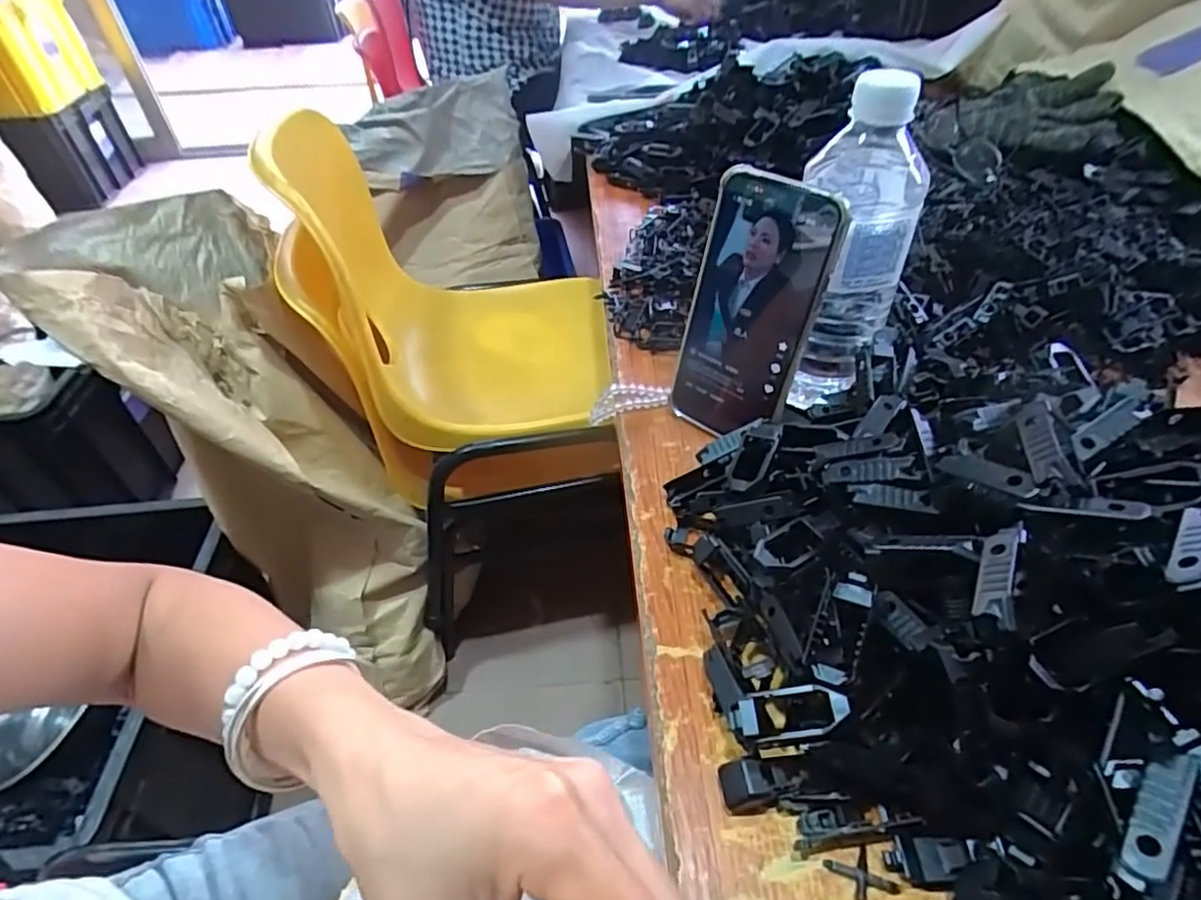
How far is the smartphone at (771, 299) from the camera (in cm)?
40.7
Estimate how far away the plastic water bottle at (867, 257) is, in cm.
40.4
